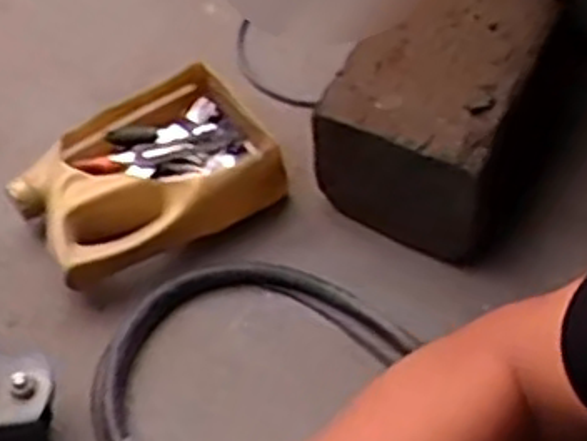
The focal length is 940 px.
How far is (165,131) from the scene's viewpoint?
1.23m

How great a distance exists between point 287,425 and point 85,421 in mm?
213

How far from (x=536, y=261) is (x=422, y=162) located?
21.2 cm

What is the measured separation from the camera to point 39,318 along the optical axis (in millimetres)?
1094

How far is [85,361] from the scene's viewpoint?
1065 mm

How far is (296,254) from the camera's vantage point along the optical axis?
1107 mm

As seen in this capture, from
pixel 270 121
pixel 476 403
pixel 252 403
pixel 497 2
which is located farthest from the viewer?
pixel 270 121

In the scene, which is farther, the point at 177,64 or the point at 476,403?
the point at 177,64

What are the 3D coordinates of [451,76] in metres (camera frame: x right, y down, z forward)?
(0.180, -0.165, 1.069)

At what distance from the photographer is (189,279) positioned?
107.7 centimetres

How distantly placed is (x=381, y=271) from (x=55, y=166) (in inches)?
15.86

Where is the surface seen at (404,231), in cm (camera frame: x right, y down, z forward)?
(13.0, 1.3, 109.8)

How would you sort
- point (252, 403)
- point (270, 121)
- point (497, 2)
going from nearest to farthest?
point (252, 403) < point (497, 2) < point (270, 121)

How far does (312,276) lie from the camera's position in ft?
3.54

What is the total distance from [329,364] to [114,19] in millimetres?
653

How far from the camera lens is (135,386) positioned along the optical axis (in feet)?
3.27

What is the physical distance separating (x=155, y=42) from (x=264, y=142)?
0.32 meters

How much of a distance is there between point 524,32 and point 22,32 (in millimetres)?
714

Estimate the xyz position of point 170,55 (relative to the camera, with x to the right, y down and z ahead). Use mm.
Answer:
(-174, -234, 1354)

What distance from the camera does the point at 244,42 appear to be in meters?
1.36

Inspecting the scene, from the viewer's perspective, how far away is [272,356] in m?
1.04

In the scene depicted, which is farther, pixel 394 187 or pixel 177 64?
pixel 177 64

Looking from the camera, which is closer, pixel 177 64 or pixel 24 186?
pixel 24 186
